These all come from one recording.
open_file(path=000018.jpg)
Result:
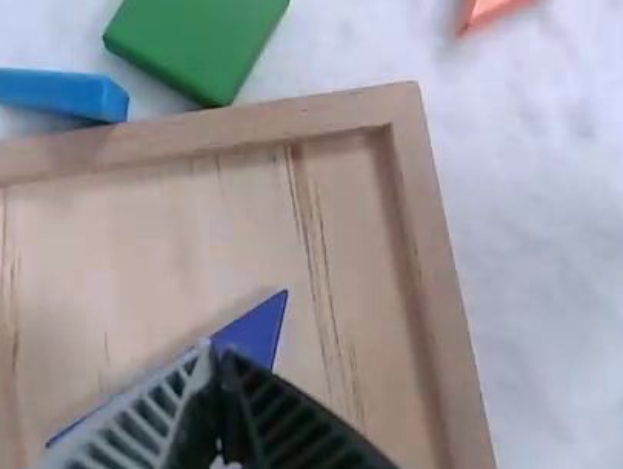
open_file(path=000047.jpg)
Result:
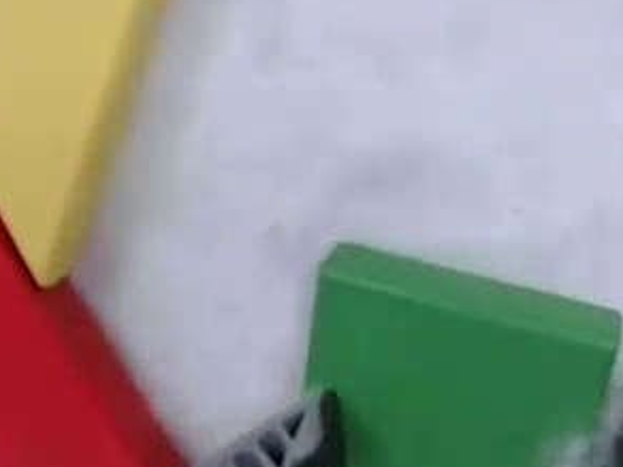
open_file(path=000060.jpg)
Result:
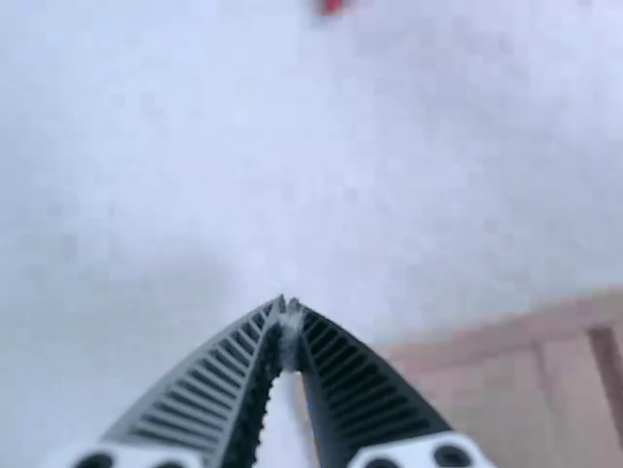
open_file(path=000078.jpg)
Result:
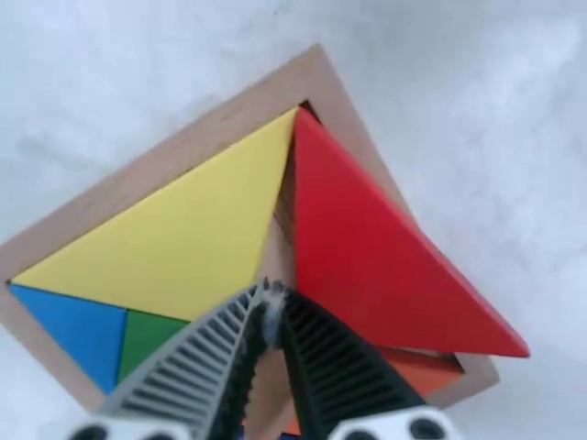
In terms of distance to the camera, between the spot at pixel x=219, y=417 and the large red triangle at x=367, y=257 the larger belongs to the large red triangle at x=367, y=257.
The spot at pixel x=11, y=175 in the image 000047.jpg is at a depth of 11 cm.
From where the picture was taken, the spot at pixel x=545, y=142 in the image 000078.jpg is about 12 cm away.
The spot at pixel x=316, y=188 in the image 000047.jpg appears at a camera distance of 12 cm.
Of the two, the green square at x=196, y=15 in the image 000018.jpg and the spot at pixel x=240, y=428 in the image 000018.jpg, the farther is the green square at x=196, y=15 in the image 000018.jpg.
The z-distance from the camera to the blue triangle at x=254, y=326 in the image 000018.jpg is 17 cm.
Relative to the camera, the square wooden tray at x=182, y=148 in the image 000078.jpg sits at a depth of 11 cm.
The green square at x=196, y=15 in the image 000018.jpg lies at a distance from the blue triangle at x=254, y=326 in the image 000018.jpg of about 8 cm.
